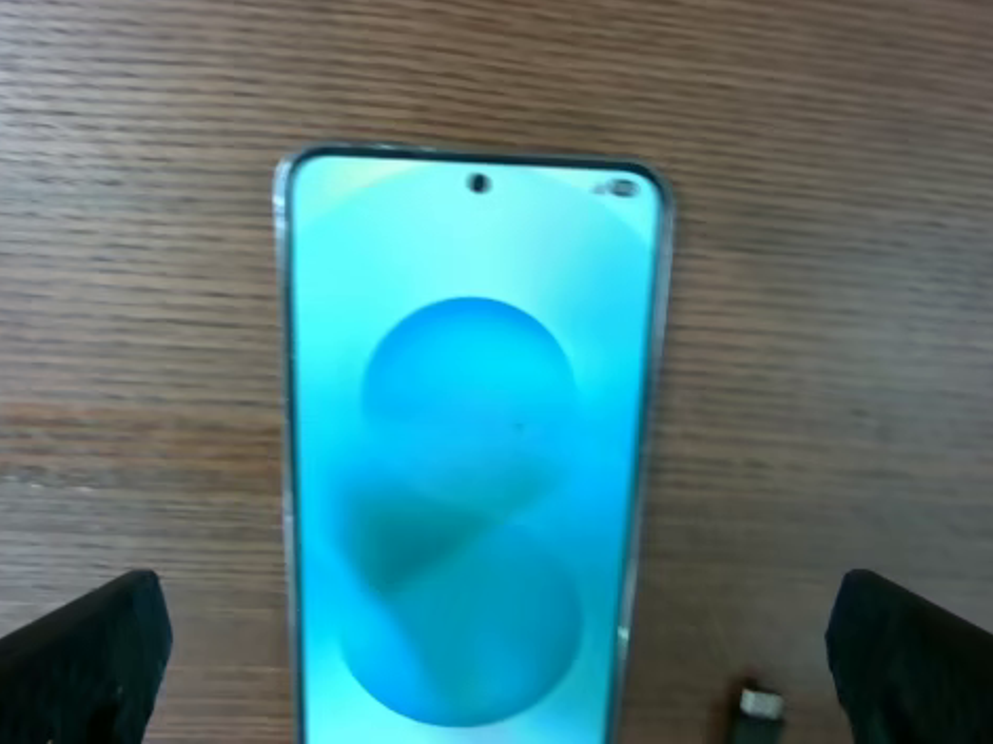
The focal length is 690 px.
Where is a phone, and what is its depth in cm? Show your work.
Position in the image: (473, 260)
Edges: (287, 444), (641, 444)
Size in the image = 641 - 287 = 354 px
Physical size: about 7.4 cm
Depth = focal length * physical size / size in the image = 690 * 7.4 / 354 = 14.4 cm
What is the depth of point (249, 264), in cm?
13.4
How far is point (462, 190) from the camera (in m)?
0.130
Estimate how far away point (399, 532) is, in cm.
14.4
